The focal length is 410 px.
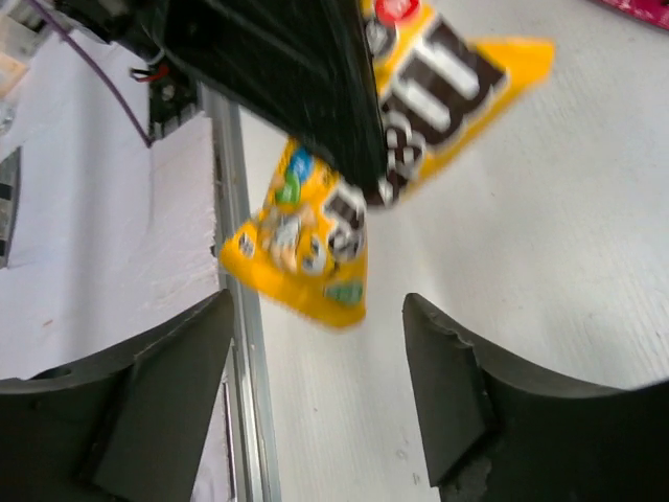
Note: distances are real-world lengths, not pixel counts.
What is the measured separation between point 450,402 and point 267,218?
8.5cm

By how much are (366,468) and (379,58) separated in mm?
238

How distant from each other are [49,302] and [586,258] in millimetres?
636

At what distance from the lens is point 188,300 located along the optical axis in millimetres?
387

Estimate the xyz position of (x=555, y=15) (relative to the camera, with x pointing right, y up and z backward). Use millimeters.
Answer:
(138, 151, -253)

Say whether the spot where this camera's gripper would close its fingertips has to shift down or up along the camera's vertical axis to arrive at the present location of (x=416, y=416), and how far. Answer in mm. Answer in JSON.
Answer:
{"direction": "down", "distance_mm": 81}

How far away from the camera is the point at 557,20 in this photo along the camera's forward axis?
251 millimetres

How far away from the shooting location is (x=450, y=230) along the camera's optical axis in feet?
0.859

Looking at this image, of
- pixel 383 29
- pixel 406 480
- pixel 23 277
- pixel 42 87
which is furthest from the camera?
pixel 42 87

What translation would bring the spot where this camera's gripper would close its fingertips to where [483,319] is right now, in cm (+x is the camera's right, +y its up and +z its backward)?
(9.3, -2.0, -9.0)

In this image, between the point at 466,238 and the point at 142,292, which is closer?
the point at 466,238

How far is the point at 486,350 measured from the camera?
93 millimetres

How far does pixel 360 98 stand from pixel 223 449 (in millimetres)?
306

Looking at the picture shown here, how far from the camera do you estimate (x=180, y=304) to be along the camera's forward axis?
0.393 metres

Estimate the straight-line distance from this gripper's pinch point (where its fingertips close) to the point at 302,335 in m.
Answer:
0.165

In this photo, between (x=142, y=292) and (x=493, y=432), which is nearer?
(x=493, y=432)

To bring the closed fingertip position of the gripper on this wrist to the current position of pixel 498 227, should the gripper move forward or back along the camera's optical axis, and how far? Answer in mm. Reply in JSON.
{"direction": "forward", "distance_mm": 96}

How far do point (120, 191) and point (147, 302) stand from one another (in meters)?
0.176

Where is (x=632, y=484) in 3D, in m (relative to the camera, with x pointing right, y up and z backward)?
(0.031, -0.024, -0.043)

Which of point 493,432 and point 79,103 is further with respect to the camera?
point 79,103

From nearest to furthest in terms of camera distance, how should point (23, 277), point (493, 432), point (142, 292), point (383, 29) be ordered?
point (493, 432)
point (383, 29)
point (142, 292)
point (23, 277)

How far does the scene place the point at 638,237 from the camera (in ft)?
0.676

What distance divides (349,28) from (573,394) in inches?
3.75

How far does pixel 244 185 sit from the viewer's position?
1.257ft

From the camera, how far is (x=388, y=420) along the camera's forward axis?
10.14 inches

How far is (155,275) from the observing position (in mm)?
430

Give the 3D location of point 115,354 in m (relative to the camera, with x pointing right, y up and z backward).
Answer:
(-0.048, -0.021, -0.089)
